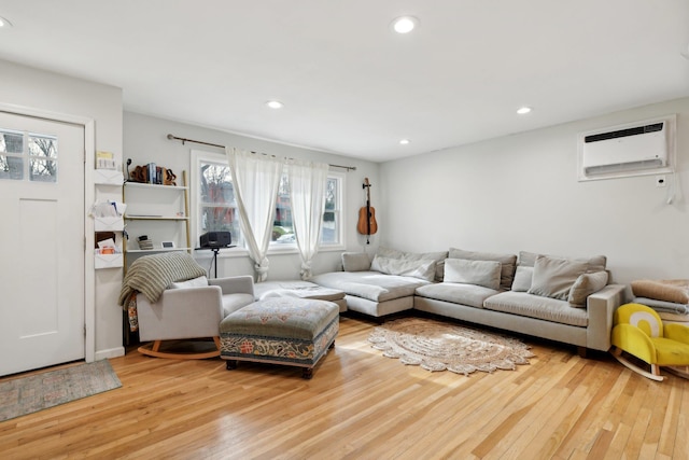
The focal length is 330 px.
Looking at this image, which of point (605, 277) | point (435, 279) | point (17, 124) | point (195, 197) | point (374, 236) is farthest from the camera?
point (374, 236)

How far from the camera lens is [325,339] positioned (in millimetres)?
2895

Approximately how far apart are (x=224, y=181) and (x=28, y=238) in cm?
211

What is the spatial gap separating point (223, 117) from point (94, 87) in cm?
123

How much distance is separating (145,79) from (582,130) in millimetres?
4636

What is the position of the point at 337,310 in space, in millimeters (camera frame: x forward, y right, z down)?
(3195, -69, 791)

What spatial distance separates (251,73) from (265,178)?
1981mm

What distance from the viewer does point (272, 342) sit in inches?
104

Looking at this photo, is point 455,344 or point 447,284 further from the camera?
point 447,284

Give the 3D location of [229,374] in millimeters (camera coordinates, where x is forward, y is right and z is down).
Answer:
(2672, -939, 1182)

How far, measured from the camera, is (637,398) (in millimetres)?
2275

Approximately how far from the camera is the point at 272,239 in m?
4.87

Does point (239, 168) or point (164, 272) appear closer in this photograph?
point (164, 272)

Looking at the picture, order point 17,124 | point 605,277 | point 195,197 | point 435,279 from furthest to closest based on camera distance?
point 435,279 > point 195,197 > point 605,277 > point 17,124

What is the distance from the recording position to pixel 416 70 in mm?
2676

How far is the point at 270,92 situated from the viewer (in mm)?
3100

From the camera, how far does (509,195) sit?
177 inches

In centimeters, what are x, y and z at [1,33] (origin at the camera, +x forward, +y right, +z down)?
(218, -229, -131)

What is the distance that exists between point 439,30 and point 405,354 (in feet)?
8.66

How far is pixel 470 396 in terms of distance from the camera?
2301 millimetres

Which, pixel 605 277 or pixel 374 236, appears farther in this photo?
pixel 374 236

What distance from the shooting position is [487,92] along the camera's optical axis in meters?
3.09

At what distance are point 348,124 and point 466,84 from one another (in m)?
1.52
